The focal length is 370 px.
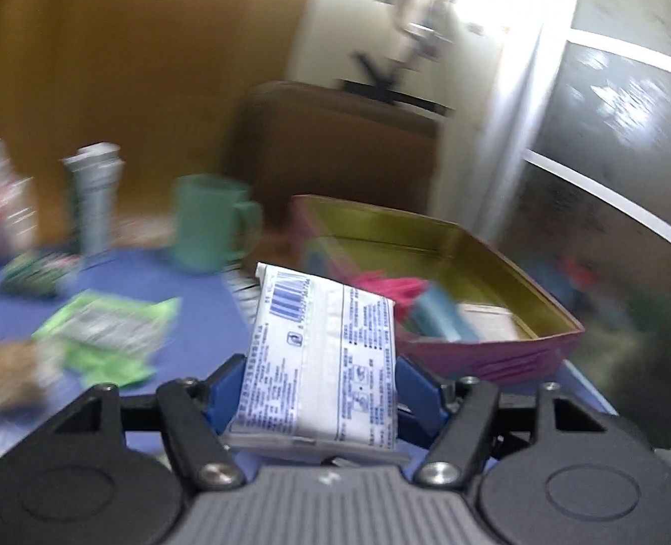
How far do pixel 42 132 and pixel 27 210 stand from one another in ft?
0.336

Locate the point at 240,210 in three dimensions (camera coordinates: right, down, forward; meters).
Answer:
(-0.106, -0.070, 0.409)

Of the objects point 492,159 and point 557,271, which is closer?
point 557,271

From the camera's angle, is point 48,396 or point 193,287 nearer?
point 48,396

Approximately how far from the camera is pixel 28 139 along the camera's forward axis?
322 millimetres

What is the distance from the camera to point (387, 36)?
0.479 metres

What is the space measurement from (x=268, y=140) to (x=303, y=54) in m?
0.131

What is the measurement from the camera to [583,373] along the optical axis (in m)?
0.554

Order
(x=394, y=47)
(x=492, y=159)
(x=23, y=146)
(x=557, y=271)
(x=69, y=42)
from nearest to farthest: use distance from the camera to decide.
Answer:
(x=69, y=42), (x=23, y=146), (x=394, y=47), (x=557, y=271), (x=492, y=159)

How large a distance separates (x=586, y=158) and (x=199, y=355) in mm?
662

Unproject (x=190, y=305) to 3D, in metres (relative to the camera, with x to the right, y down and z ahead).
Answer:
(-0.141, 0.032, 0.345)

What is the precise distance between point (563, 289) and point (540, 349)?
12.84 inches

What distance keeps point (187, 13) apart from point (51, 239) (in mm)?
319

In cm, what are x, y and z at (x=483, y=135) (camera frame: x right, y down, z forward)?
(29.2, -27.0, 66.5)

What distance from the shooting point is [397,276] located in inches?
20.89

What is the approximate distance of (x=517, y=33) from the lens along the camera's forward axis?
56.3 cm

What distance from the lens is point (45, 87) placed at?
11.94 inches

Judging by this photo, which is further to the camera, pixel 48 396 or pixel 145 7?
pixel 145 7

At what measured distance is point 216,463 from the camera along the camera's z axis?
6.1cm

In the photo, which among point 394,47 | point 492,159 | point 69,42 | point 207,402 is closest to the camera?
point 207,402

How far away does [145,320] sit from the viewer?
0.921 ft

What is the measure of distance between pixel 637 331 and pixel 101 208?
772 millimetres

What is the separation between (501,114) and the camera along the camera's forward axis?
0.627m
